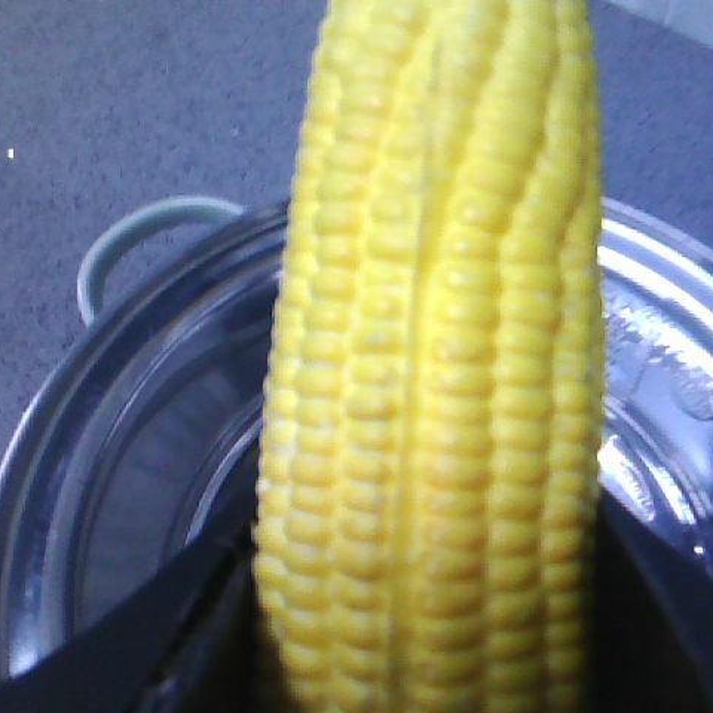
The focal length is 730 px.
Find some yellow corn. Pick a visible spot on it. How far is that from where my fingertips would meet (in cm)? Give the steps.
Where the fingertips would meet: pixel (422, 540), depth ≈ 11.7 cm
Yellow corn: pixel (430, 444), depth ≈ 8.2 cm
Ahead = object depth - fingertip depth = 8.2 - 11.7 = -3.5 cm
Right of the fingertips ≈ 0.0 cm
Down from the fingertips ≈ -2.0 cm
Total distance = √(ahead² + right² + down²) = √((-3.5)² + 0.0² + (-2.0)²) = 4.0 cm
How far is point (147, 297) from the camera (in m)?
0.229
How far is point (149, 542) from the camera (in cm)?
24.0
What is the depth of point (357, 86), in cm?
9.1
